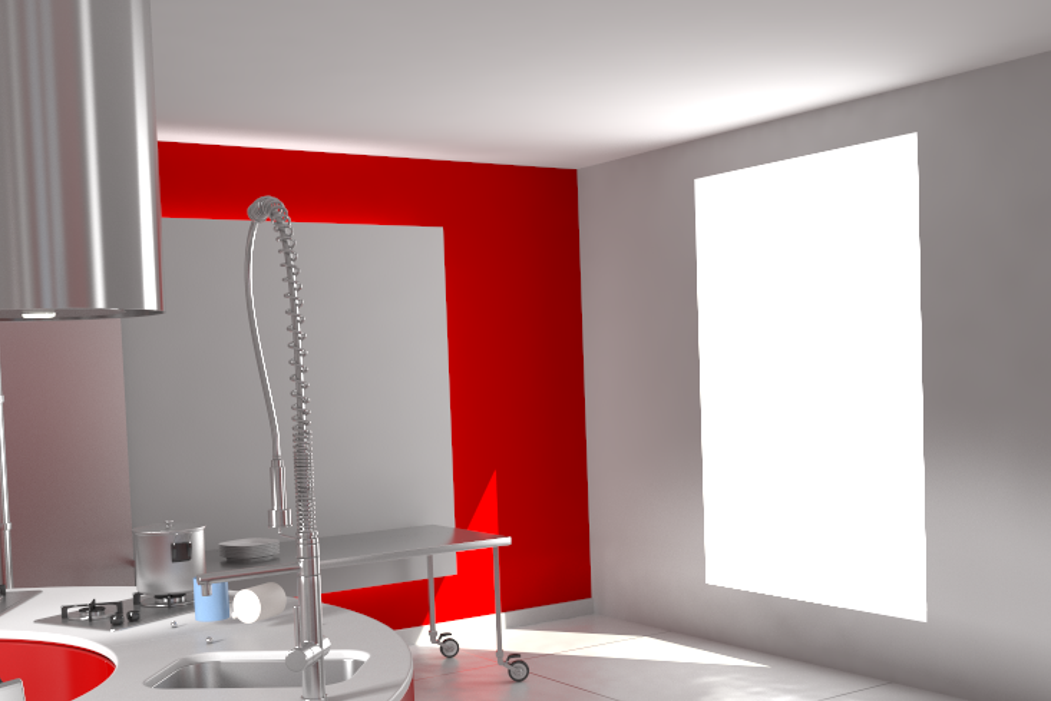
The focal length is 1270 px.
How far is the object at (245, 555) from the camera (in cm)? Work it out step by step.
Edges: (219, 553), (279, 553)
True span ≈ 25.9 cm
Span in the image = 279 - 219 = 60 px
Distance from the camera = focal length × true span / span in the image = 1270 × 25.9 / 60 = 548.2 cm
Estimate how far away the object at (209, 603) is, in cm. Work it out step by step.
Edges: (211, 583), (211, 621)
True span ≈ 9.2 cm
Span in the image = 621 - 583 = 38 px
Distance from the camera = focal length × true span / span in the image = 1270 × 9.2 / 38 = 307.5 cm
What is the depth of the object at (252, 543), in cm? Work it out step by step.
Edges: (219, 546), (278, 542)
True span ≈ 25.9 cm
Span in the image = √((278 - 219)² + (546 - 542)²) = 59 px
Distance from the camera = focal length × true span / span in the image = 1270 × 25.9 / 59 = 557.5 cm
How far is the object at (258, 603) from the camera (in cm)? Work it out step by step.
Edges: (231, 610), (286, 596)
True span ≈ 13.4 cm
Span in the image = √((286 - 231)² + (610 - 596)²) = 57 px
Distance from the camera = focal length × true span / span in the image = 1270 × 13.4 / 57 = 298.6 cm
